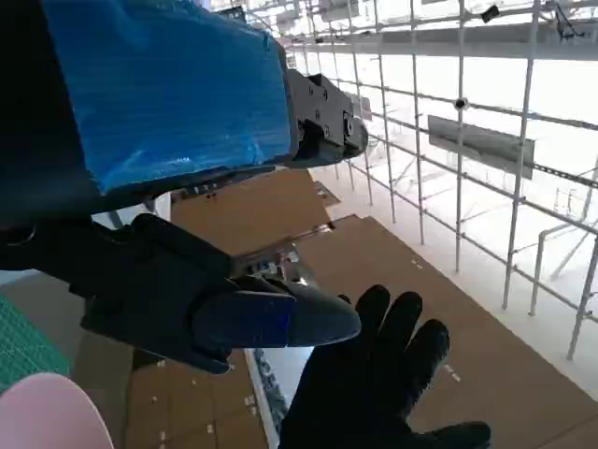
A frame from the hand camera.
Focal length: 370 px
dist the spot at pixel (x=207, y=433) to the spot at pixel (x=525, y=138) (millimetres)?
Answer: 3204 millimetres
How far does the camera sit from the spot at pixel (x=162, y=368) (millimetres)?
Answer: 2451 millimetres
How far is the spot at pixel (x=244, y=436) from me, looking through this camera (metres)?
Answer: 1.984 metres
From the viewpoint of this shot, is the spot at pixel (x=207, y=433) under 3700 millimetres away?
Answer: Yes
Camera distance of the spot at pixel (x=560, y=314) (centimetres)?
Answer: 281.4 centimetres
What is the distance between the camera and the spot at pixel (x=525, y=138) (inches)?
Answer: 119.0 inches
